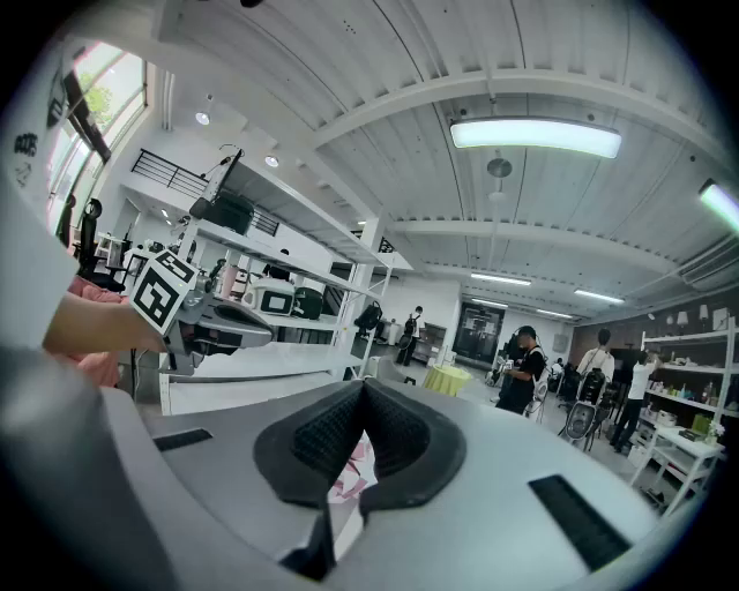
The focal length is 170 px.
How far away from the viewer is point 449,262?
4138mm

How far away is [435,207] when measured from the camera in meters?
2.315

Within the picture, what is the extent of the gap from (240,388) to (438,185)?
3066mm

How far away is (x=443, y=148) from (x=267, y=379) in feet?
9.772

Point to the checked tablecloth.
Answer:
(343, 478)

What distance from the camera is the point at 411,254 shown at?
12.967 feet

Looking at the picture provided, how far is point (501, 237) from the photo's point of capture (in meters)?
2.065

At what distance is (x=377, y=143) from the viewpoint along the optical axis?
152.6 centimetres

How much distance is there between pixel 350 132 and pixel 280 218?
117.3 cm

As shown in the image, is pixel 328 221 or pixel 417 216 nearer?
pixel 328 221

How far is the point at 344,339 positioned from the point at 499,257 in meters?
3.325

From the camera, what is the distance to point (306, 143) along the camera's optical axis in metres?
1.434

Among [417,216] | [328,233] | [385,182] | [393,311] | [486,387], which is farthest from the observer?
[393,311]

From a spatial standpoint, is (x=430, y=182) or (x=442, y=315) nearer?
(x=430, y=182)

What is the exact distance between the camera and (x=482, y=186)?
1.615 meters

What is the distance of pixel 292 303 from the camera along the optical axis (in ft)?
4.261

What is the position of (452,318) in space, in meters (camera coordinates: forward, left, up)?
(4.974, -2.590, -0.811)

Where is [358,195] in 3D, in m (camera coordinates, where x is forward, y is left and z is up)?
(2.226, 0.119, 1.326)
